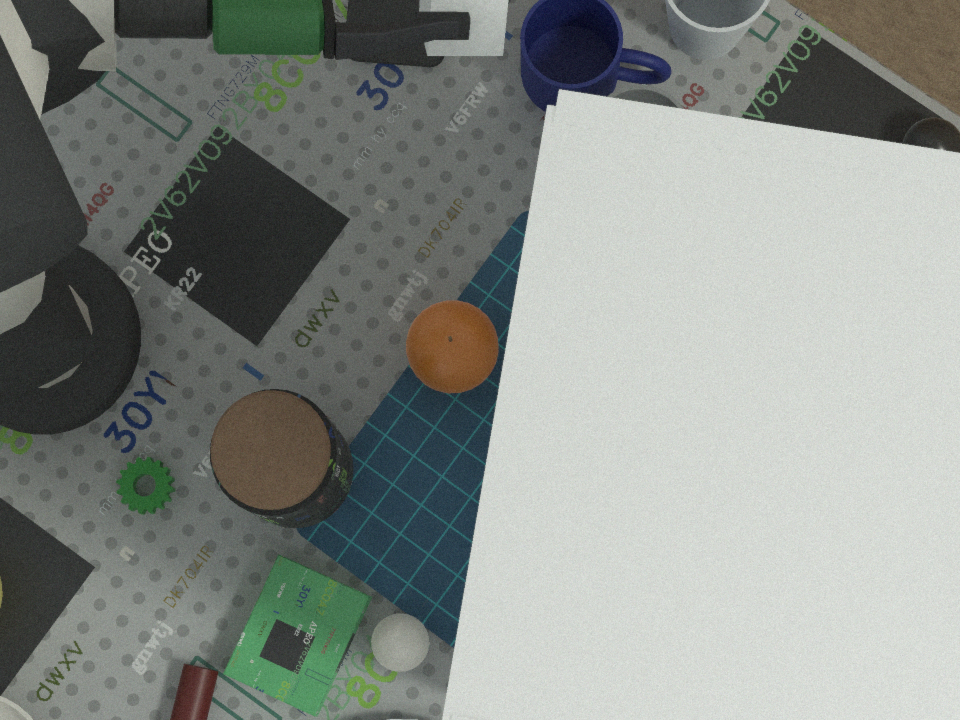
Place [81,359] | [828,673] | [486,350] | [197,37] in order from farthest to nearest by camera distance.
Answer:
[486,350] → [81,359] → [197,37] → [828,673]

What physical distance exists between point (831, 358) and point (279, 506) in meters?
0.579

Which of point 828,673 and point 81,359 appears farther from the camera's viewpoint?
point 81,359

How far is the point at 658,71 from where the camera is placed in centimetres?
142.7

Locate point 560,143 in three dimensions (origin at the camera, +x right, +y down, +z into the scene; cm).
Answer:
(3.1, -8.5, 80.3)

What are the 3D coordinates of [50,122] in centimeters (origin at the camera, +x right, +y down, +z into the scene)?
(-31.2, -17.3, 149.3)

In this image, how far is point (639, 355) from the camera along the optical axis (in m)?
0.790

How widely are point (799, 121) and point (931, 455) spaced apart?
2.397ft

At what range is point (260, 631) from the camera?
1.409 metres

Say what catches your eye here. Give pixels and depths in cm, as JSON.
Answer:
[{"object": "jar", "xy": [281, 458], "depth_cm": 129.9}, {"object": "box", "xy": [297, 635], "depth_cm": 140.8}]

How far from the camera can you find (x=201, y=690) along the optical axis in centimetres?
140.7

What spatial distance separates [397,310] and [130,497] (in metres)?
0.229

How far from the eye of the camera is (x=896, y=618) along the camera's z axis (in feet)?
2.536

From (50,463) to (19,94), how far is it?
0.464 meters

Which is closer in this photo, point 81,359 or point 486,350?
point 81,359

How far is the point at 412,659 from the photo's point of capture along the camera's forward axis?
1396mm

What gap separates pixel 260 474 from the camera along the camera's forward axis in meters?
1.298

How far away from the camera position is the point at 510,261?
57.79 inches
